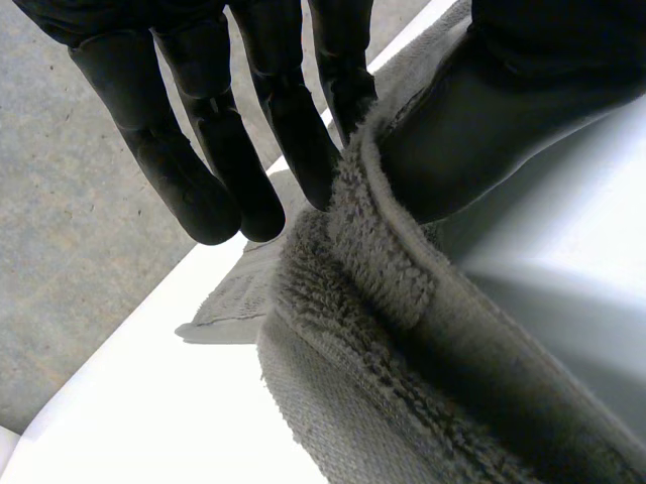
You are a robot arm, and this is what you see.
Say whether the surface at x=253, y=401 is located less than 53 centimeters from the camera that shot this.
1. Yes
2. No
1.
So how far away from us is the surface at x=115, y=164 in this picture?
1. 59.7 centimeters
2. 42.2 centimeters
1.
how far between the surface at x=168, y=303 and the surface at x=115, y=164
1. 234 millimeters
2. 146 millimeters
1.
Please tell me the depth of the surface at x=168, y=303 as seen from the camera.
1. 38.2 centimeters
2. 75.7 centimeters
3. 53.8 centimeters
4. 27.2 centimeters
3.
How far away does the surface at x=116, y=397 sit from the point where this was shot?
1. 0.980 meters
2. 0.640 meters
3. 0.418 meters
3.
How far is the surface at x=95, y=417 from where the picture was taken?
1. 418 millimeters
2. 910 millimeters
1.
